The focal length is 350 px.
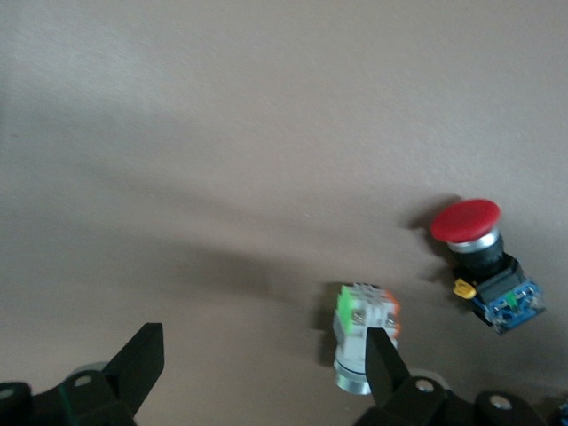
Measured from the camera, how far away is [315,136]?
0.683 ft

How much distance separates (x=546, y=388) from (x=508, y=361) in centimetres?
3.8

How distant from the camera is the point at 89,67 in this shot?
7.72 inches

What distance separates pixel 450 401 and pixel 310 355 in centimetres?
14.6

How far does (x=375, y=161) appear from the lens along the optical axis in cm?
21.3

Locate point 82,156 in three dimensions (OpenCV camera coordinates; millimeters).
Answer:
(-123, -36, 206)

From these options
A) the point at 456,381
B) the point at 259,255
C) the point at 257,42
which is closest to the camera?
the point at 257,42

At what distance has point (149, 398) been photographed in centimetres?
24.0

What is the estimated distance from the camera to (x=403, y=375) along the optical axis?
0.12 metres

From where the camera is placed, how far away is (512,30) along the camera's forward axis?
20.0 centimetres

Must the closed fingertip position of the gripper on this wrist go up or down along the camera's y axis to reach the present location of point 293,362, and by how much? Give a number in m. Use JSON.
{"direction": "down", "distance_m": 0.039}

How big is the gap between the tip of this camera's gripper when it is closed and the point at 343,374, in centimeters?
7.5

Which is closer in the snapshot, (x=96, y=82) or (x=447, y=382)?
(x=96, y=82)

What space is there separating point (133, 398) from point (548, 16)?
28.5 centimetres

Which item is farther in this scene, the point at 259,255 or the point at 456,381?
the point at 456,381

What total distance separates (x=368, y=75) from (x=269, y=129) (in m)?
0.07

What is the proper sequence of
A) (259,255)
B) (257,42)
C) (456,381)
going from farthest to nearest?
(456,381)
(259,255)
(257,42)

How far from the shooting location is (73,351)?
231mm

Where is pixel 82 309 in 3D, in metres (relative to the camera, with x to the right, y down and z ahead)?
(-0.135, 0.061, 0.226)

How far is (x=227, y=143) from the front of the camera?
207 millimetres

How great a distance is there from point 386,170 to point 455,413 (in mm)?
144

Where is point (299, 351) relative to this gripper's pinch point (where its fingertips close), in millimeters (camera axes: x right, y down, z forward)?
(19, 31, 73)

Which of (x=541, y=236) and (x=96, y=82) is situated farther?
(x=541, y=236)

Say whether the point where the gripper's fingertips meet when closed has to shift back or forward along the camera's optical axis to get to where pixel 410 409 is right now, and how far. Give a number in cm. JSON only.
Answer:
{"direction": "back", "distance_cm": 7.2}

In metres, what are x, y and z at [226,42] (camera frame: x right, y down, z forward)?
(-0.034, -0.100, 0.196)

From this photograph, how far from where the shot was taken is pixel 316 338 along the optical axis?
236 mm

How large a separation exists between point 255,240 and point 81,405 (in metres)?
0.14
